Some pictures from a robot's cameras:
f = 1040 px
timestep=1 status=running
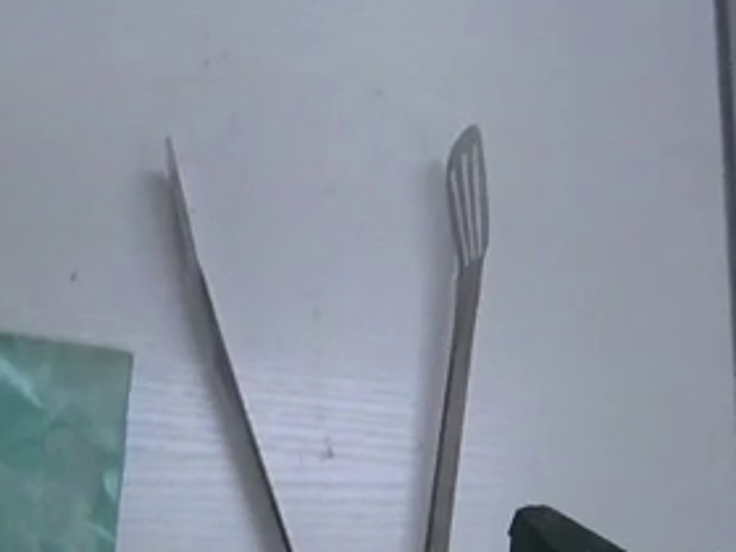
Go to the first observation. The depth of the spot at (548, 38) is 49.1 centimetres.
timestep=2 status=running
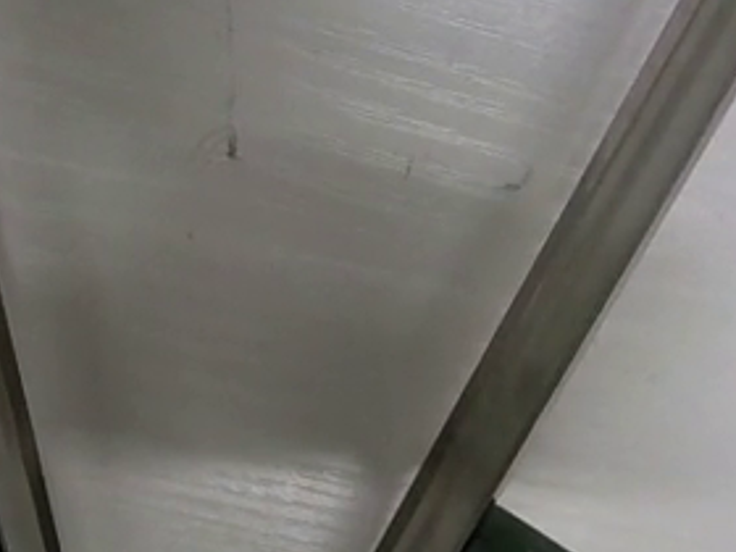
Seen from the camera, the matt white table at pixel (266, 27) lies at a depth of 12.9 centimetres.
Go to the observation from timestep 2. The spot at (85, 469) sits 14.8 centimetres from the camera.
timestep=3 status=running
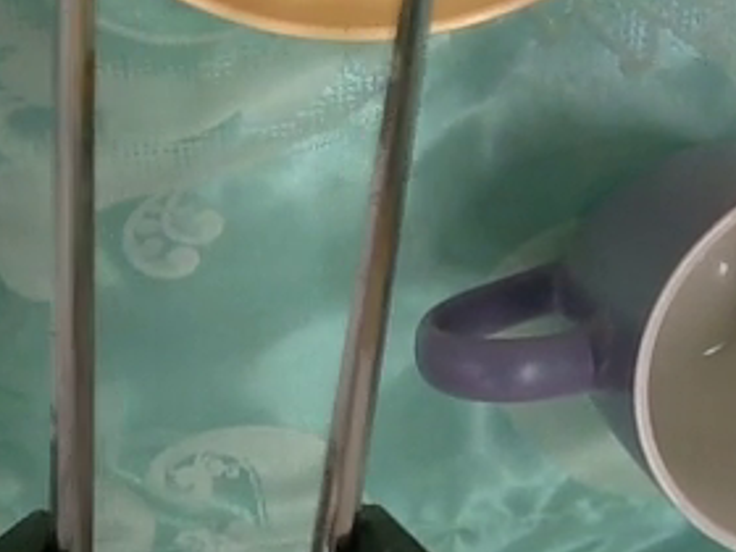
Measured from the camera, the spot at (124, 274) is 28.4 centimetres away.
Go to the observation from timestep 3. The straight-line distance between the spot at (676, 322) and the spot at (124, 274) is 15.1 centimetres.
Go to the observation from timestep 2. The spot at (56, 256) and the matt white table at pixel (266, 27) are 4.0 centimetres apart.
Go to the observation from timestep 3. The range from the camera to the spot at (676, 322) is 29.2 centimetres.
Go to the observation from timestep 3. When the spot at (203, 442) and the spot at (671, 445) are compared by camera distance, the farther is the spot at (203, 442).
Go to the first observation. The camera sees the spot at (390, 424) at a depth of 41.7 centimetres.
